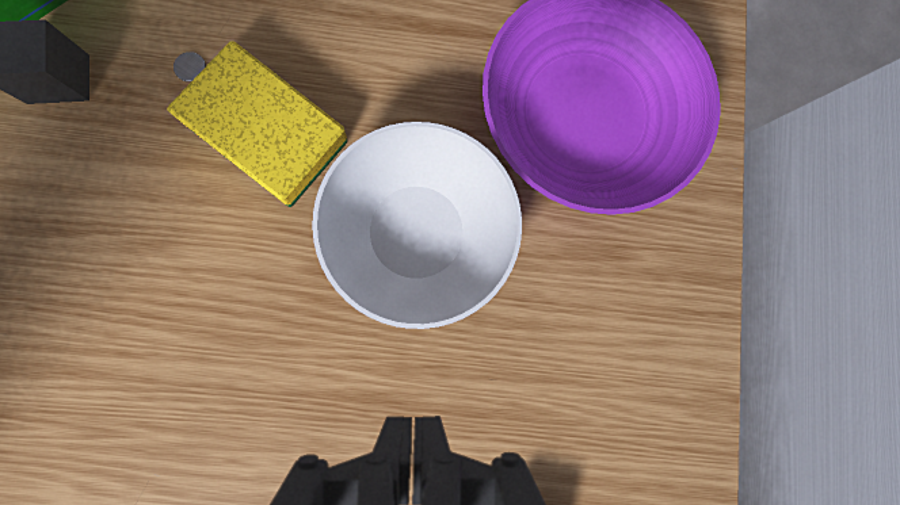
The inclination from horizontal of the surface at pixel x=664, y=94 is 37 deg.
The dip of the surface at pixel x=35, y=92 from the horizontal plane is 90 deg.
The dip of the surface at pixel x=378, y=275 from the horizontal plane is 45 deg.
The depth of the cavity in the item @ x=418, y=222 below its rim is 0.04 m.
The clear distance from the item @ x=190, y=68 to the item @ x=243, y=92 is 0.01 m.
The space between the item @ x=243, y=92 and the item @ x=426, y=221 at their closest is 0.02 m.
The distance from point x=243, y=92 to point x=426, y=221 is 0.13 m.
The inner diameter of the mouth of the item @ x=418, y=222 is 0.11 m.
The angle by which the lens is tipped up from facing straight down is 7 deg.
